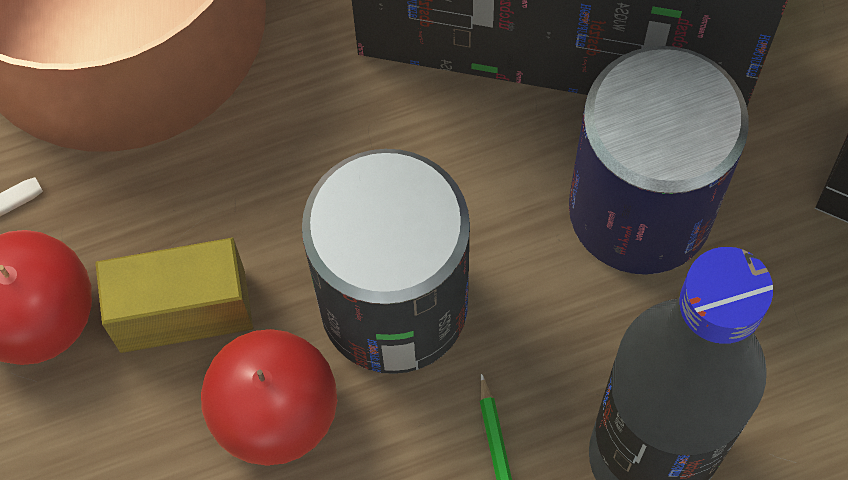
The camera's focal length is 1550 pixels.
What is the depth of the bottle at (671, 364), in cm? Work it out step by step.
Real size ≈ 5.8 cm
Edges: (619, 348), (762, 393)
Size in the image = √((762 - 619)² + (393 - 348)²) = 150 px
Distance = focal length × real size / size in the image = 1550 × 5.8 / 150 = 59.9 cm
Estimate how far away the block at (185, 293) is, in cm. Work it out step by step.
Real size ≈ 7.0 cm
Edges: (100, 308), (246, 283)
Size in the image = √((246 - 100)² + (308 - 283)²) = 148 px
Distance = focal length × real size / size in the image = 1550 × 7.0 / 148 = 73.3 cm
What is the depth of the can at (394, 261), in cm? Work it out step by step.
Real size ≈ 7.1 cm
Edges: (308, 261), (468, 261)
Size in the image = 468 - 308 = 160 px
Distance = focal length × real size / size in the image = 1550 × 7.1 / 160 = 68.8 cm
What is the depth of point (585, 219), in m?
0.76
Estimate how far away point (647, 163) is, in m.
0.69
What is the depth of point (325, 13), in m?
0.85
